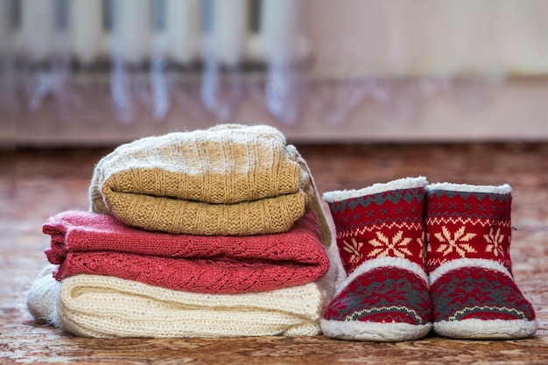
### Determine whether the pair of red knitted boots is narrower than 7.8 centimetres.
no

### How far apart, point to point, are the pair of red knitted boots seen at (425, 263) and the white knitted scarf seen at (172, 310)?
approximately 28 centimetres

### How much does the stack of folded knitted sweaters measure along its longest side?
approximately 32 centimetres

### What's the physical length of the white knitted scarf?
approximately 31 centimetres

